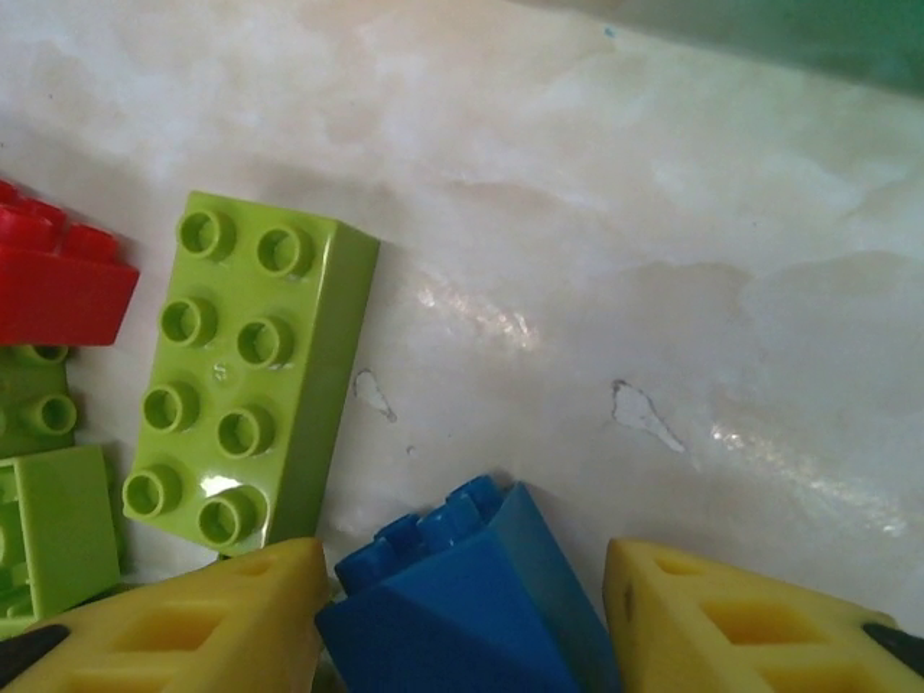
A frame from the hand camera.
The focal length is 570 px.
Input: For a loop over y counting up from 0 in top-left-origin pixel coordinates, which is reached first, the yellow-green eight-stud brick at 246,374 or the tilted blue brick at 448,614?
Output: the yellow-green eight-stud brick
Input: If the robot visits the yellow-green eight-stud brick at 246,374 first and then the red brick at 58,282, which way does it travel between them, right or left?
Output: left
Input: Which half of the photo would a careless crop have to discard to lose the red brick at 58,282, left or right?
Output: left
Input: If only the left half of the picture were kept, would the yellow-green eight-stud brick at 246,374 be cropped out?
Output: no
